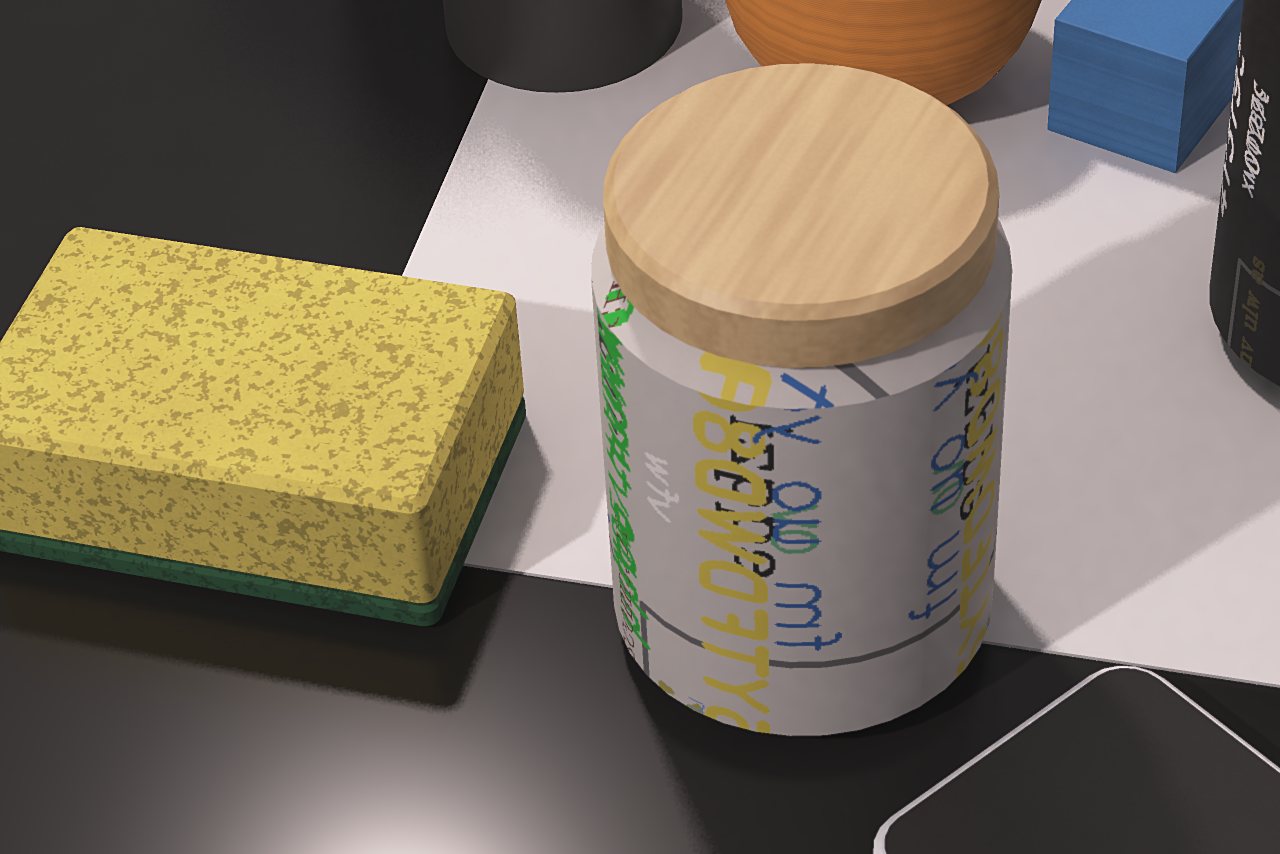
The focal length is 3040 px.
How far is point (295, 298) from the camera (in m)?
0.642
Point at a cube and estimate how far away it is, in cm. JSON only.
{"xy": [1143, 74], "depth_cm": 70.1}
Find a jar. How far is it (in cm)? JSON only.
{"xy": [802, 395], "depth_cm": 52.9}
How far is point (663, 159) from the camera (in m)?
0.547
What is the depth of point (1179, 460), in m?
0.648
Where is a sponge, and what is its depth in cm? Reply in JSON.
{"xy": [256, 423], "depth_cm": 61.6}
